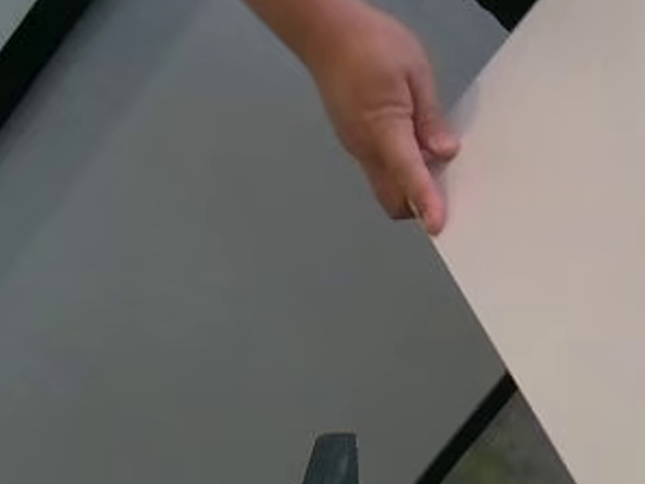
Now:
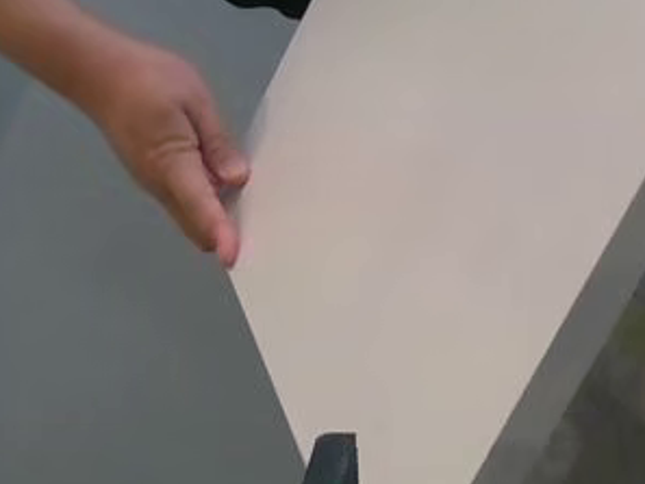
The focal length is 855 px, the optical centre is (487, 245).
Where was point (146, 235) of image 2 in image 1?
[267, 186]
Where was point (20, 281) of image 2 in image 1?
[144, 205]
